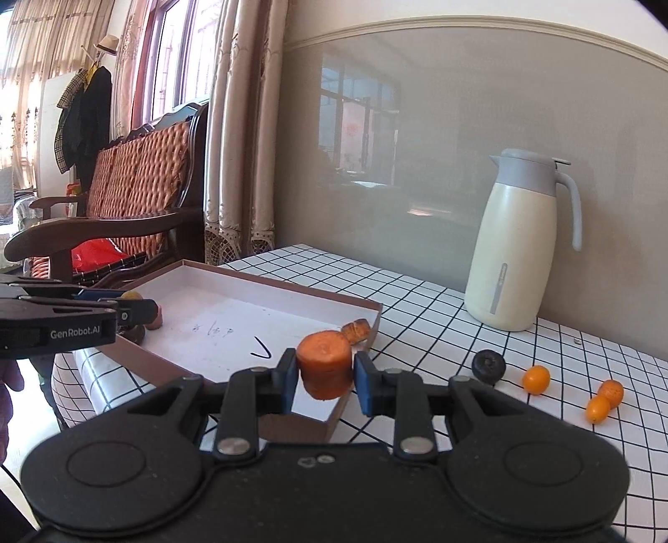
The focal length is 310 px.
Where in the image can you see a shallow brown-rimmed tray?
[251, 277]

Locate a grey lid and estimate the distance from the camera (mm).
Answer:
[527,171], 352 mm

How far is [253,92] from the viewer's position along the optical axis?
2.162ft

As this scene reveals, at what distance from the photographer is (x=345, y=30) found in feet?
1.853

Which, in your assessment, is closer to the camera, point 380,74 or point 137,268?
point 380,74

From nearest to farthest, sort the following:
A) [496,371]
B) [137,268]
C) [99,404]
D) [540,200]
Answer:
[99,404] < [496,371] < [540,200] < [137,268]

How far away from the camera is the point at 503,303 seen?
0.407 m

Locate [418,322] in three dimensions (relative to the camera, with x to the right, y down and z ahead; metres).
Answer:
(0.135, 0.056, 0.441)

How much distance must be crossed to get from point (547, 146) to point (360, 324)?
1.492 feet

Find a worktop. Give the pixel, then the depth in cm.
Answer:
(418, 300), 51.3 cm

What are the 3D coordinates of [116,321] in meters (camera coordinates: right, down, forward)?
(-0.114, 0.020, 0.141)

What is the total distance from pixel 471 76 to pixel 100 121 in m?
2.304

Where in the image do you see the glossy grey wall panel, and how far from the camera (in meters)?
(418, 146), 0.562 meters

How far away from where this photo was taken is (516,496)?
0.037 metres

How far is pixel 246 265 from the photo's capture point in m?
0.609

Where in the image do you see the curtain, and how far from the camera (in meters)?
(240, 137), 0.684 meters

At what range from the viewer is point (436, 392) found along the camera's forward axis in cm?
8.8

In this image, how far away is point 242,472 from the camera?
1.94 inches

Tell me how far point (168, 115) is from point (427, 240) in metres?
1.098

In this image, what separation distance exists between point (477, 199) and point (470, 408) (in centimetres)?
54.4

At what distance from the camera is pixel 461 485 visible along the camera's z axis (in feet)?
0.142

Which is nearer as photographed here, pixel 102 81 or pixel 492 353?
pixel 492 353

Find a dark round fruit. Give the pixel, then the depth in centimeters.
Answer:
(489,366), 30.8 centimeters
